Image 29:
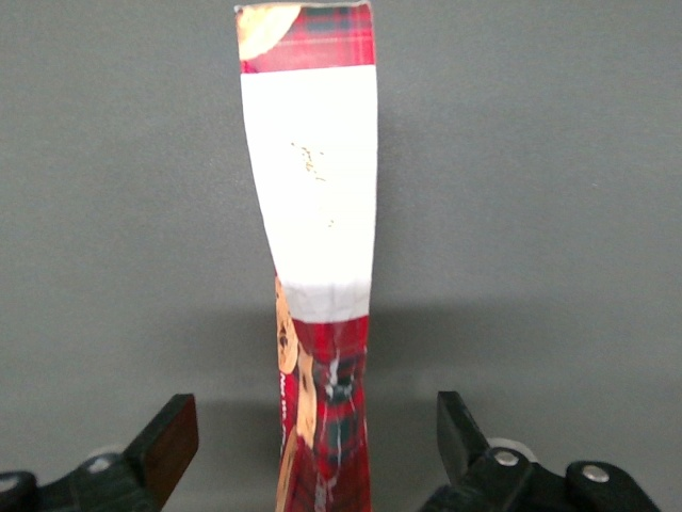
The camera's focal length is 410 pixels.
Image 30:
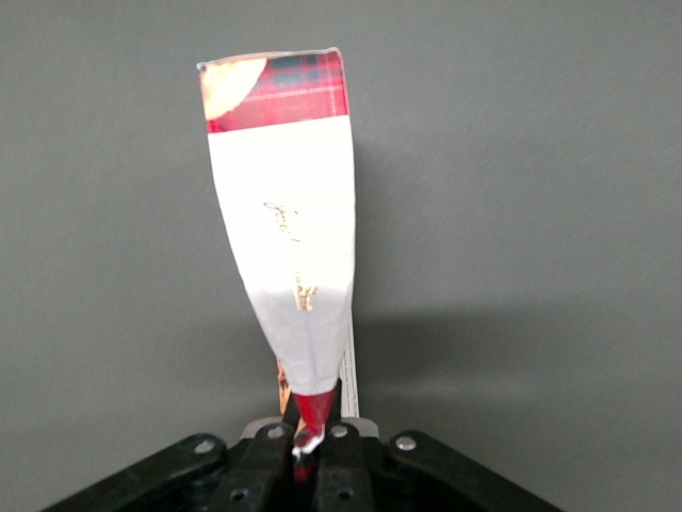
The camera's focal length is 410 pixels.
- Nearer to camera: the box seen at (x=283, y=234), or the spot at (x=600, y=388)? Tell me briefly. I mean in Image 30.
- Should be the box seen at (x=283, y=234).
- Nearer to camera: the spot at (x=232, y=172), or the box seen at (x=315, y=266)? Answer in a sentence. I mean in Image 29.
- The box seen at (x=315, y=266) is closer to the camera.
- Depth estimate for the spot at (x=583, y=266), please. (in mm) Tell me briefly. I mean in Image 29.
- Roughly 207 mm from the viewpoint.
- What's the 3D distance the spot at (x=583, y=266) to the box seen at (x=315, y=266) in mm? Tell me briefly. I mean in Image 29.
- About 155 mm.
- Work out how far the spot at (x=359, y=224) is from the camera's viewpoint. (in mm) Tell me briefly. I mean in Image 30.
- 200 mm.
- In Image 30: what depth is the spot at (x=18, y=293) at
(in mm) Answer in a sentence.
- That's 211 mm.
